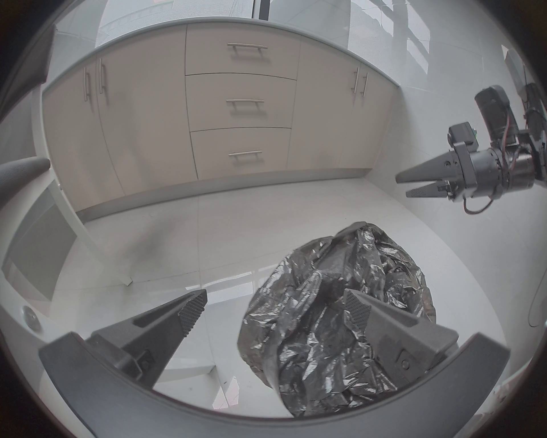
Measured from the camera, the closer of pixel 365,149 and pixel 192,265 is pixel 192,265.
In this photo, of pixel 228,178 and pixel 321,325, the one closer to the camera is pixel 321,325.
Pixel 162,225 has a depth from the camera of 0.56 m.
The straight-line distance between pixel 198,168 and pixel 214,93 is 0.33 m.
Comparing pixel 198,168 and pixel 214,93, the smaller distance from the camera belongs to pixel 214,93.
